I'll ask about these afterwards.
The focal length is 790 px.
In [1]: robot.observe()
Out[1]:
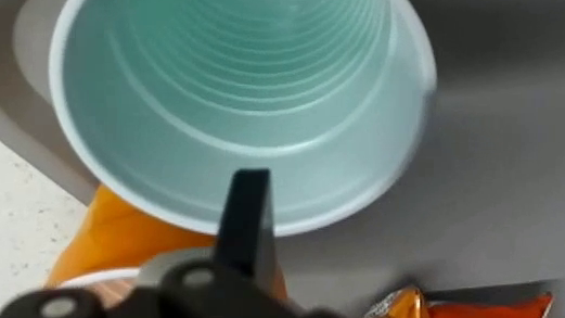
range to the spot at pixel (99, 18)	0.199 metres.
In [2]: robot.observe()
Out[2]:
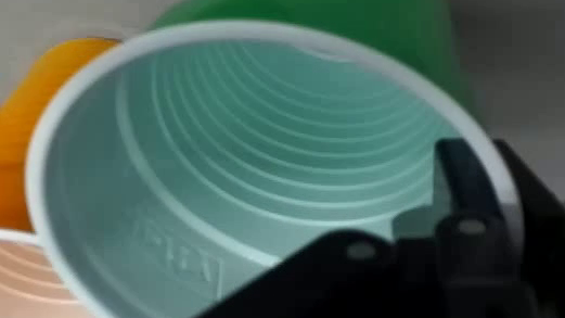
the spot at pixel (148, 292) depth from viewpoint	0.183 metres.
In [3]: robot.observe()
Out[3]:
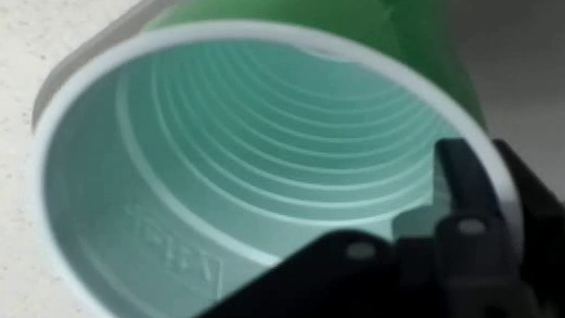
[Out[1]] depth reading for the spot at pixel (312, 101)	0.244 metres.
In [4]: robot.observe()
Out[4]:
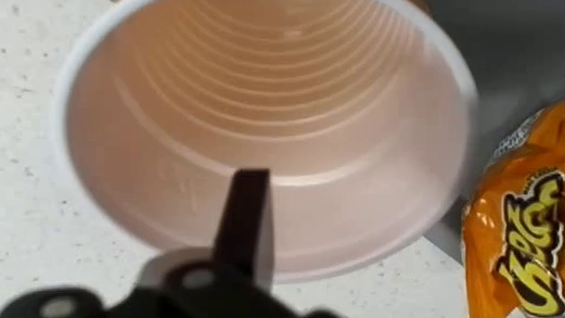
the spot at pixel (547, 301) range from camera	0.303 metres.
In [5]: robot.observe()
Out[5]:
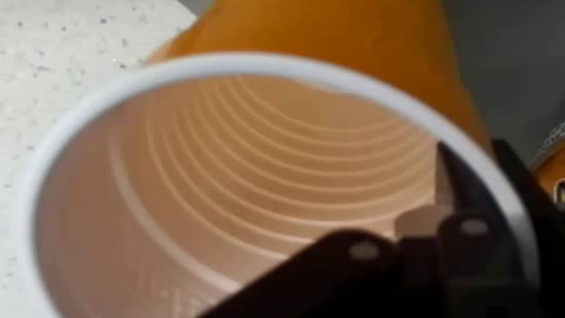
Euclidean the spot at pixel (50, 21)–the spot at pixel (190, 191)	0.119 metres.
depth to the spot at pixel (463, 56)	0.283 metres.
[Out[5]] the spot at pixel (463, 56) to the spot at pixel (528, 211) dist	0.159 metres.
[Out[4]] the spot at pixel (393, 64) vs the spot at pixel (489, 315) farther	The spot at pixel (489, 315).
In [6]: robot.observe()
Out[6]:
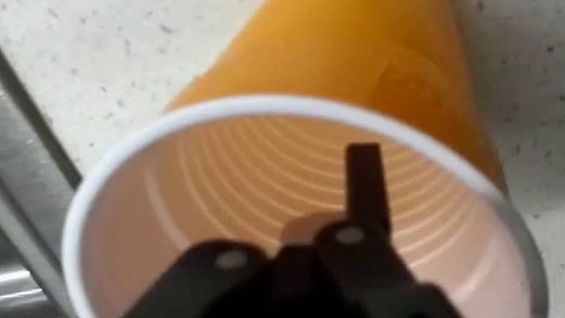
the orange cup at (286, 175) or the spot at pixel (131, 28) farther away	The spot at pixel (131, 28).
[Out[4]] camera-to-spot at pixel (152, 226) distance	0.199 metres.
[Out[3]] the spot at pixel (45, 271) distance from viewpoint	0.440 metres.
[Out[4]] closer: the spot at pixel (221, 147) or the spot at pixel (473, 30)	The spot at pixel (221, 147).
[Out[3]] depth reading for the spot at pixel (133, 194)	0.187 metres.
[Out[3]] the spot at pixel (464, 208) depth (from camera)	0.131 metres.
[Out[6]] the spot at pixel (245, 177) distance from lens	0.209 metres.
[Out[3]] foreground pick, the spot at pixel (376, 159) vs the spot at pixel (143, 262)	The spot at pixel (143, 262).
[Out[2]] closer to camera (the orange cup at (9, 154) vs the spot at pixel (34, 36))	The orange cup at (9, 154).
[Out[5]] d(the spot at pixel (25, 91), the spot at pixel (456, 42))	0.161 metres.
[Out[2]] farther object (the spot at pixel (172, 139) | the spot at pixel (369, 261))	The spot at pixel (172, 139).
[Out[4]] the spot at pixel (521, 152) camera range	0.301 metres.
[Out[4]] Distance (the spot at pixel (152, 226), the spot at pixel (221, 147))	0.035 metres.
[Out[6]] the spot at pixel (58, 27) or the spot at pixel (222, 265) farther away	The spot at pixel (58, 27).
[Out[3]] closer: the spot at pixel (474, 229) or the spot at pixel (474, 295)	The spot at pixel (474, 295).
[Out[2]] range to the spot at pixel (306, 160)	0.220 metres.
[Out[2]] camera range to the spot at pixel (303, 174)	0.217 metres.
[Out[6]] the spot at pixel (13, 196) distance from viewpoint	0.312 metres.
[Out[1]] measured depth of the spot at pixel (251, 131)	0.239 metres.
